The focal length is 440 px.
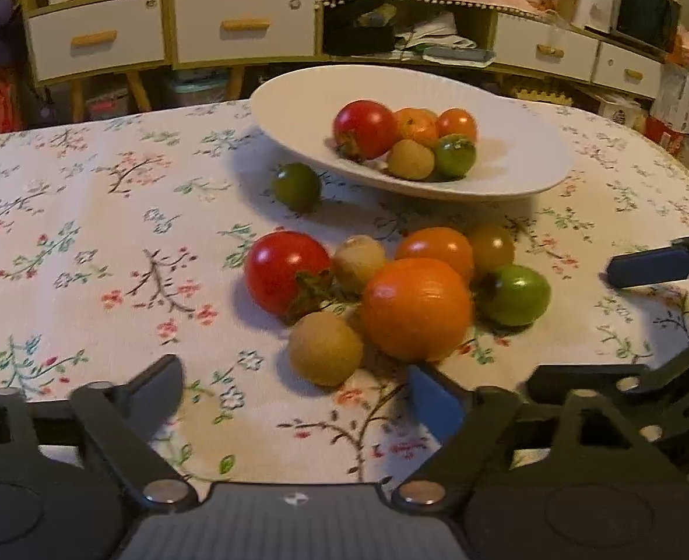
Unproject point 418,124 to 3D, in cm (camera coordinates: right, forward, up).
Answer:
(4.8, 26.0, 9.7)

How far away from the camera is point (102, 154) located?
263 millimetres

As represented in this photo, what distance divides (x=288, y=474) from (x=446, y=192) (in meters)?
0.128

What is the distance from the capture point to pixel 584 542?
4.6 cm

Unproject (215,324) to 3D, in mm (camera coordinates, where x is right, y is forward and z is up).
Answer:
(-52, 169, -18)

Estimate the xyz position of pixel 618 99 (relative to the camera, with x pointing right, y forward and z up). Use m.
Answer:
(1.060, 1.304, 0.658)

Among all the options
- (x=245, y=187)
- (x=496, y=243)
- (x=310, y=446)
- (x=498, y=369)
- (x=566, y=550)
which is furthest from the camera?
(x=245, y=187)

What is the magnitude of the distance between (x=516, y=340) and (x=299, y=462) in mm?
104

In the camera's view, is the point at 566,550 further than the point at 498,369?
No

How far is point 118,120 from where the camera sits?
32.0 centimetres

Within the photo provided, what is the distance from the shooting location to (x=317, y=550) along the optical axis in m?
0.049

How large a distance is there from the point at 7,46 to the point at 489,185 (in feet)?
4.066

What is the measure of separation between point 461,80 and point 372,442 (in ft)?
4.235

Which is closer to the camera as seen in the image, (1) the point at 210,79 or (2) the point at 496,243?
(2) the point at 496,243

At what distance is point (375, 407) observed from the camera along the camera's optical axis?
150 mm

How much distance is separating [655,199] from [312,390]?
0.329 metres

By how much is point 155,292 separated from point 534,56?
1372 mm

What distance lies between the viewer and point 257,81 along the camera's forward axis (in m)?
1.065

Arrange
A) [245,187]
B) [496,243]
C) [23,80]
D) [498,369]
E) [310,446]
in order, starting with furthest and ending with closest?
[23,80] > [245,187] > [496,243] > [498,369] > [310,446]

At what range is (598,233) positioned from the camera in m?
0.248

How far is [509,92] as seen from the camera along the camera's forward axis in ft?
4.107

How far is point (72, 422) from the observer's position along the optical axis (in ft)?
0.252

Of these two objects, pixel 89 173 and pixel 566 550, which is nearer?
pixel 566 550
